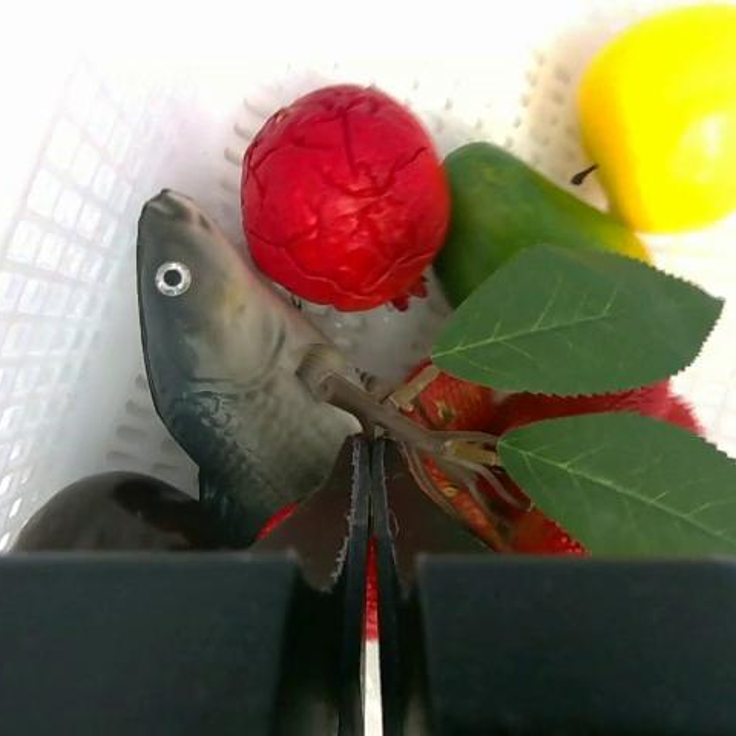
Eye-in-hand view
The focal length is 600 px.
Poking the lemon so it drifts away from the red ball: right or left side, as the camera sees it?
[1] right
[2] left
[2]
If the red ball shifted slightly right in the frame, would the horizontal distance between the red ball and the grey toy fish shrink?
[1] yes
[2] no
[2]
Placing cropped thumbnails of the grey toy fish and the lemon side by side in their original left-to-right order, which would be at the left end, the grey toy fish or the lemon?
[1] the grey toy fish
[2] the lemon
[1]
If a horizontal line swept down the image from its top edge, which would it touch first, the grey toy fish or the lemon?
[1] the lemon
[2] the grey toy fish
[1]
